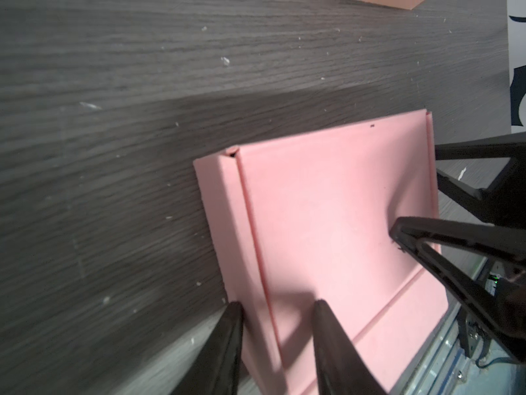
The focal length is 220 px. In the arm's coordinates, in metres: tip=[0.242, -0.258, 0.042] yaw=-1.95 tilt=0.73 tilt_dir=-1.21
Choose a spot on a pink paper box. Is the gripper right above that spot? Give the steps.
Pink paper box: pixel (305, 198)
Going straight down, the gripper lands at: (274, 316)
Offset right in the image: about 0.008 m
Offset up in the image: about 0.047 m
Image right, in the arm's axes = (cos(yaw), sin(yaw)) = (cos(-1.95), sin(-1.95)) = (-0.370, -0.929)
Image up, in the arm's axes = (-sin(yaw), cos(yaw)) = (0.929, -0.370)
Move = offset right * image right + offset up * image up = 0.008 * (-0.370, -0.929) + 0.047 * (0.929, -0.370) = (0.041, -0.025) m
Target = tip + move = (0.242, -0.258) + (0.041, -0.025) = (0.283, -0.283) m
Distance to move = sqrt(0.041^2 + (-0.025)^2) = 0.048 m
Lined up (within 0.02 m)? 0.048 >= 0.02, so no
